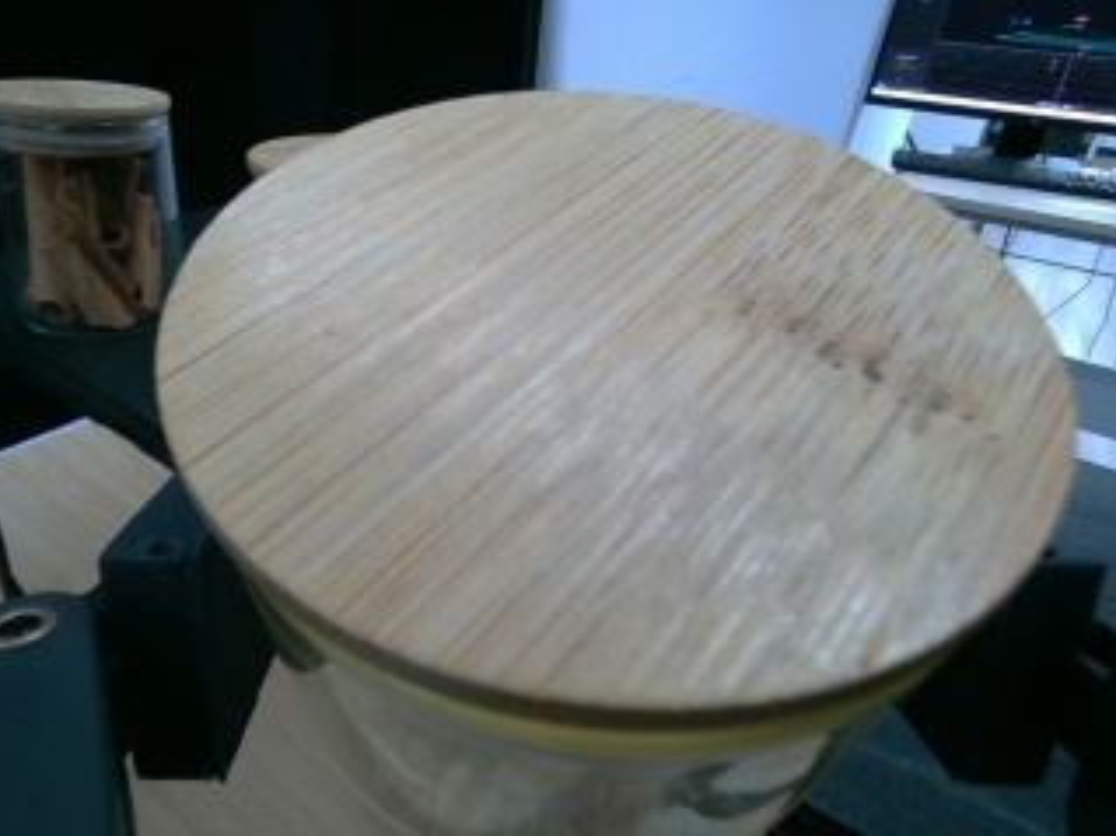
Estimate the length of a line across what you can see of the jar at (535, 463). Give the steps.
Physical size ≈ 5.0 cm
Endpoints: (176, 463), (1072, 463)
Size in pixels = 1072 - 176 = 896 px
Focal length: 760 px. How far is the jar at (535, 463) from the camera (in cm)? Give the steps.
Distance from the camera = focal length * physical size / size in pixels = 760 * 5.0 / 896 = 4.2 cm
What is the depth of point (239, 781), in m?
0.366
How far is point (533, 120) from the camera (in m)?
0.069
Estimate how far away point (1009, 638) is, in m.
0.066
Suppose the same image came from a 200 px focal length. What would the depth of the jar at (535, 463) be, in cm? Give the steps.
Distance from the camera = focal length * physical size / size in pixels = 200 * 5.0 / 896 = 1.1 cm
